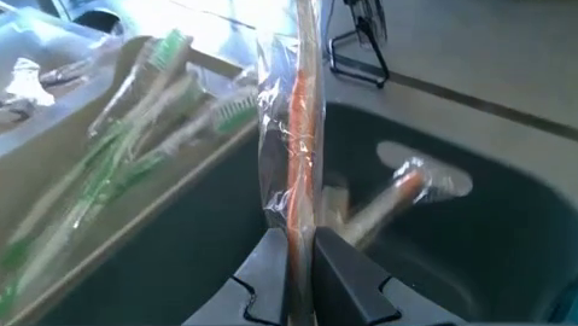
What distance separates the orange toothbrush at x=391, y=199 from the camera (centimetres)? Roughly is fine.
19 centimetres or so.
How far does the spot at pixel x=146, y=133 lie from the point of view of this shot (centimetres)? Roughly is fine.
Estimated at 23 centimetres.
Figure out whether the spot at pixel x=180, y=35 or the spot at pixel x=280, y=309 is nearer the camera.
Closer: the spot at pixel x=280, y=309
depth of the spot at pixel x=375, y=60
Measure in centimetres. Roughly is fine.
It's 188 centimetres away.
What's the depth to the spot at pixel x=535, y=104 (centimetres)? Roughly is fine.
Estimated at 160 centimetres.
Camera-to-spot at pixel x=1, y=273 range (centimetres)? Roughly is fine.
Somewhere near 22 centimetres.
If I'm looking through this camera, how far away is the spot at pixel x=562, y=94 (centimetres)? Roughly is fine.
The depth is 163 centimetres.
